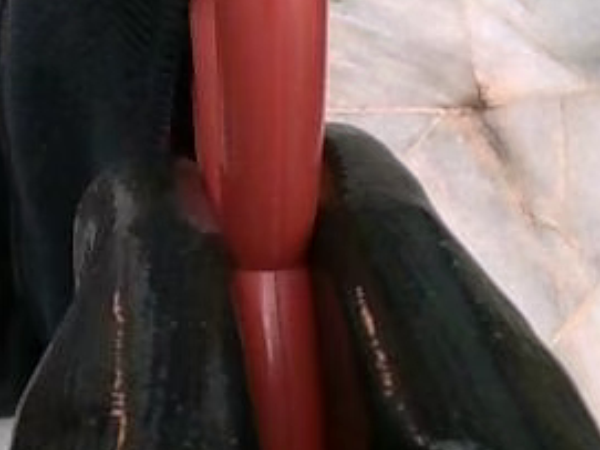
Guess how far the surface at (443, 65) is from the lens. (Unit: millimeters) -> 1049 millimeters
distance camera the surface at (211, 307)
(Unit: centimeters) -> 6.6 centimeters
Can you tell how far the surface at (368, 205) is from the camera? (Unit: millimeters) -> 74 millimeters
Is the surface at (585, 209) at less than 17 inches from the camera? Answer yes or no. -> no
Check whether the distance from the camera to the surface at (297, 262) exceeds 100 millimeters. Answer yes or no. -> no
